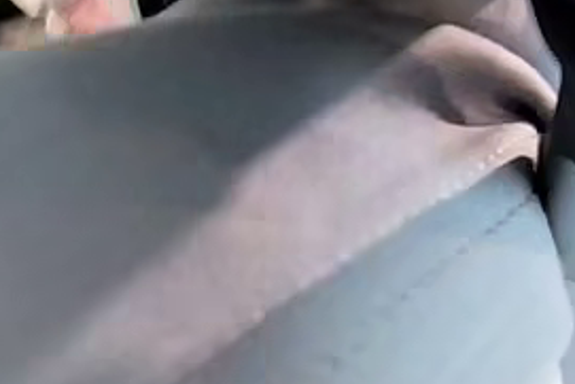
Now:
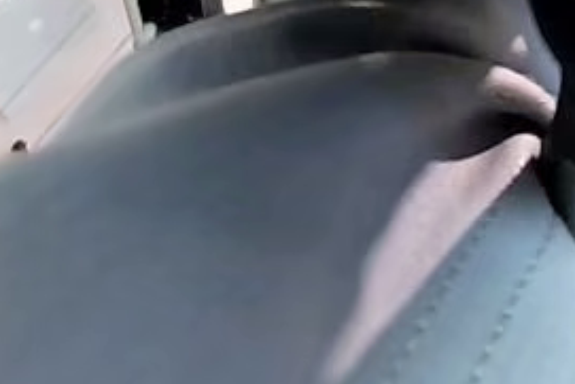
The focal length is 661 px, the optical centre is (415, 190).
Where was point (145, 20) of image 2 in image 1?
on the gripper
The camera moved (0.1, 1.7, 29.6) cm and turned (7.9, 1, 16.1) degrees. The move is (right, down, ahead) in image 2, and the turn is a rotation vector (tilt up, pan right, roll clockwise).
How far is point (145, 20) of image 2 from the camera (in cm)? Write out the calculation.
Match in image 1: it moves with the camera, so can't triangulate
Depth by eye ~ 13.1 cm
